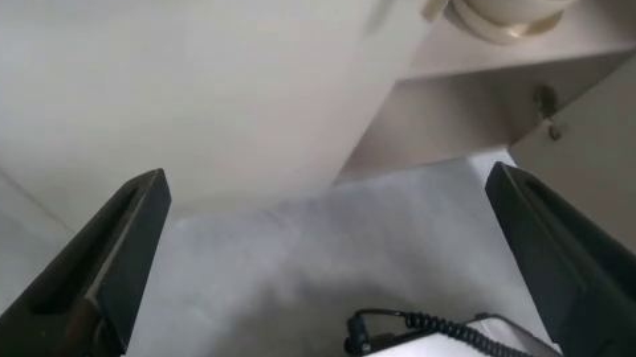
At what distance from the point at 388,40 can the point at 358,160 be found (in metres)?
0.40

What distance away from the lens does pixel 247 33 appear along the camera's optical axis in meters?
0.29

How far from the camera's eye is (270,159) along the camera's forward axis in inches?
20.42

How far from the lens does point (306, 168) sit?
1.940 feet

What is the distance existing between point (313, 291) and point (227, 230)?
0.624ft

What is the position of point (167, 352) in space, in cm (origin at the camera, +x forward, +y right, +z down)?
(67.5, -24.6, 28.4)

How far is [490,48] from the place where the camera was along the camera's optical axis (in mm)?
525

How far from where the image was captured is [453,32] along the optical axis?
518 millimetres

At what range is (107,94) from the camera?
1.000 feet

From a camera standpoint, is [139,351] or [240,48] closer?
[240,48]

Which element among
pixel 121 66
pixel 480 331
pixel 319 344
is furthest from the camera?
pixel 319 344

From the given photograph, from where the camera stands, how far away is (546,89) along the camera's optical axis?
2.464 ft

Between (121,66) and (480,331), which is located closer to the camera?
(121,66)

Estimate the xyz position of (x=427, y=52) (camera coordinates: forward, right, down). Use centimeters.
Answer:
(49.4, 12.1, -14.2)

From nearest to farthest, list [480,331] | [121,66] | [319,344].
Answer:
1. [121,66]
2. [480,331]
3. [319,344]

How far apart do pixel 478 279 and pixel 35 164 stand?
77.0 centimetres

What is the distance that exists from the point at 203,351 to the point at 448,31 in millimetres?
597

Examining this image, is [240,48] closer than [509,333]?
Yes

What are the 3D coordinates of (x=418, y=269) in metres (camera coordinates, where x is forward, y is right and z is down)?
(0.825, 0.190, 0.174)

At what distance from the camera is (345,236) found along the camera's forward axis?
0.82m

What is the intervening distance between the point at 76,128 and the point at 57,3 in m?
0.13

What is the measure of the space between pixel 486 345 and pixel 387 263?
0.961ft

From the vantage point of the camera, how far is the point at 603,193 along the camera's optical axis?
69.9 centimetres
